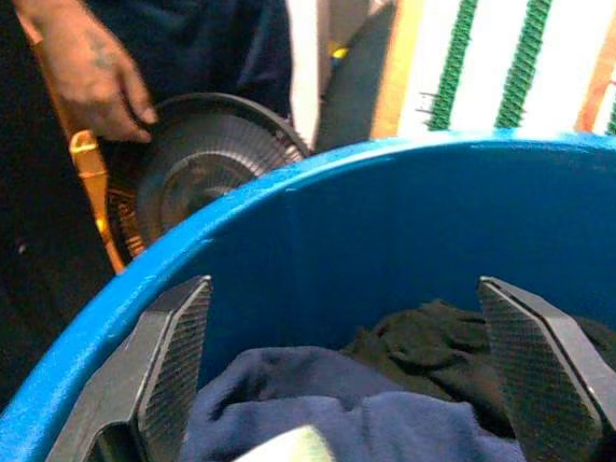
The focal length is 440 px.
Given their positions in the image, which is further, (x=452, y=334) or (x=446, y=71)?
(x=446, y=71)

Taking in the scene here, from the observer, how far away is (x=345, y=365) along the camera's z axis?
0.664 ft

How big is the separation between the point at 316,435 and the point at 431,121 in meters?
0.23

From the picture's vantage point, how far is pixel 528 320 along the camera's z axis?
0.09 m

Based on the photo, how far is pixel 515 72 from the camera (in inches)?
10.74

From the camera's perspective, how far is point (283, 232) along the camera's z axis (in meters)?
0.20

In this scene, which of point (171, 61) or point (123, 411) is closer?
point (123, 411)

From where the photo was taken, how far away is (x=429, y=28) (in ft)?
0.97

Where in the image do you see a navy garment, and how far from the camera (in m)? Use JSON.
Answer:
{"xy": [388, 434], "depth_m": 0.154}

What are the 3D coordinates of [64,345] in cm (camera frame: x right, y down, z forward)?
(-6.7, 3.2, 11.8)

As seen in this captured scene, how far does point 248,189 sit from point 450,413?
0.12 m

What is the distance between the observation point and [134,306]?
12.9cm

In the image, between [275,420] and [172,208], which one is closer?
[275,420]

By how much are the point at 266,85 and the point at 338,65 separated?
0.26 m

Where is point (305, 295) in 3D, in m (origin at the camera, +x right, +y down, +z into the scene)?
(-0.001, 0.034, 0.226)

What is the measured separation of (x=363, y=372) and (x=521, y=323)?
120mm

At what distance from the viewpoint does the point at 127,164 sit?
59.1 cm

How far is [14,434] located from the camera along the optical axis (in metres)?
0.10
